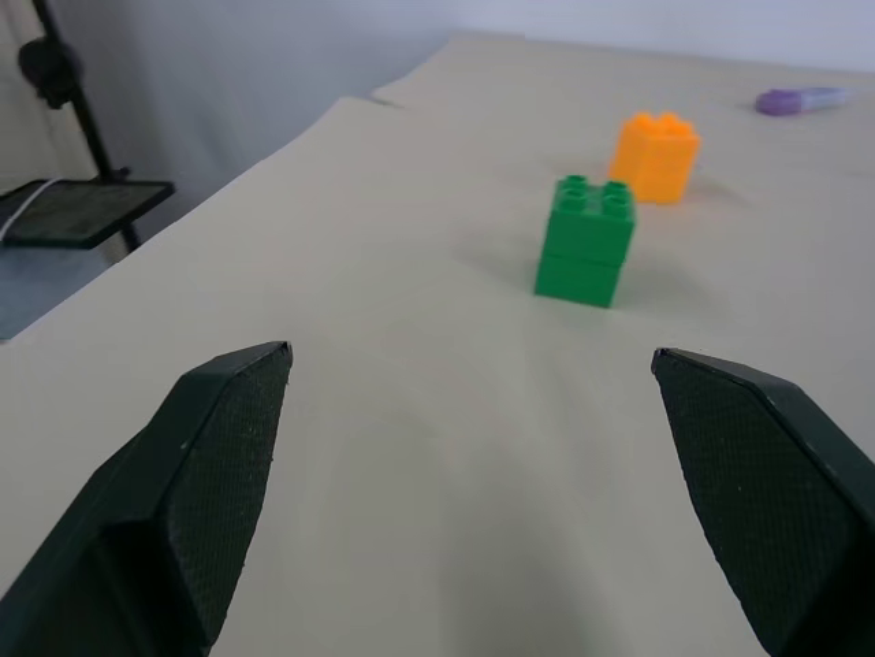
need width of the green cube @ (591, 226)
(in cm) roughly 3.0cm
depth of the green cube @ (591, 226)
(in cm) roughly 20.2cm
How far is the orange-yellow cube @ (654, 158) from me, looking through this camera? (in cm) roughly 28.5cm
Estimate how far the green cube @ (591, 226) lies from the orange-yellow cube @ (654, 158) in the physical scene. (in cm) roughly 11.3cm
